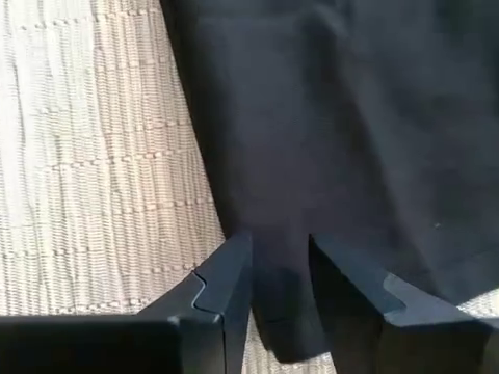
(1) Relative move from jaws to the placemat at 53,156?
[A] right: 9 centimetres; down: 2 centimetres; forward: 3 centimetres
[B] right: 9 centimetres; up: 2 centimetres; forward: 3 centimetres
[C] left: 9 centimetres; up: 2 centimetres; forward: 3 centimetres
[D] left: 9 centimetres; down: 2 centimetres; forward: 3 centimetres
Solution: C
